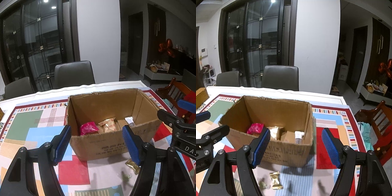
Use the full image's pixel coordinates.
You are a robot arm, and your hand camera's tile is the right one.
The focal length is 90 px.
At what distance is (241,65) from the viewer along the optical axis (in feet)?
5.072

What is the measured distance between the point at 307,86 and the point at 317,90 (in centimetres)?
17.1

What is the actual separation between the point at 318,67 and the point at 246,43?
1.282 m

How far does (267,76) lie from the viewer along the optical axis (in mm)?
908

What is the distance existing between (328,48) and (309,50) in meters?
0.269

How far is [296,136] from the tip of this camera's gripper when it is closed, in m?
0.201

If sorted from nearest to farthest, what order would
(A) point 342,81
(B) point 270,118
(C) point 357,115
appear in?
(B) point 270,118 → (C) point 357,115 → (A) point 342,81

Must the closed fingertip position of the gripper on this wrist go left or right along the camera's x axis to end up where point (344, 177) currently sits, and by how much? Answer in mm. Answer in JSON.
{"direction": "right", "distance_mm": 32}

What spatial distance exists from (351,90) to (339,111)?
2.538 meters

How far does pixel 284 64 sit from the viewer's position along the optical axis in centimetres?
139.6

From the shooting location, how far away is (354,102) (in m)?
1.903

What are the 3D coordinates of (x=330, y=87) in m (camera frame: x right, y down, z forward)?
(0.554, -0.167, 1.361)

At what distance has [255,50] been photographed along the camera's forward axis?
1.342 meters

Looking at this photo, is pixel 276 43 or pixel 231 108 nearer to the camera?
pixel 231 108

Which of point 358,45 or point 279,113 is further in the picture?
point 358,45

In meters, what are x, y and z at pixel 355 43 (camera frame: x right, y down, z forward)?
(2.039, -1.893, 2.225)

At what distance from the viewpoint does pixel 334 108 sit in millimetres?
490

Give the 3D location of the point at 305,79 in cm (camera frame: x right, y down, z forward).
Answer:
(16.8, -27.4, 136.3)

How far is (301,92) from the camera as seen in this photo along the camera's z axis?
0.632 m

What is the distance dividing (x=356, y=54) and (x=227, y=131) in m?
3.397

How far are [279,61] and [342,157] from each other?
1473 millimetres

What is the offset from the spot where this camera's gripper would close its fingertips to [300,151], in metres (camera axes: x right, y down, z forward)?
(0.009, 0.058, 0.031)

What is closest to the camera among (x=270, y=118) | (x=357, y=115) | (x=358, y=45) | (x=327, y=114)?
(x=270, y=118)

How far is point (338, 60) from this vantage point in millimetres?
2999

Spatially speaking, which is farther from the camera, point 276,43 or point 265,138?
point 276,43

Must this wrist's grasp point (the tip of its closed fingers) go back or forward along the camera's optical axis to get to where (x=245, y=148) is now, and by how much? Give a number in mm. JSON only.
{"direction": "back", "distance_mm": 57}

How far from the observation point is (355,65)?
2380mm
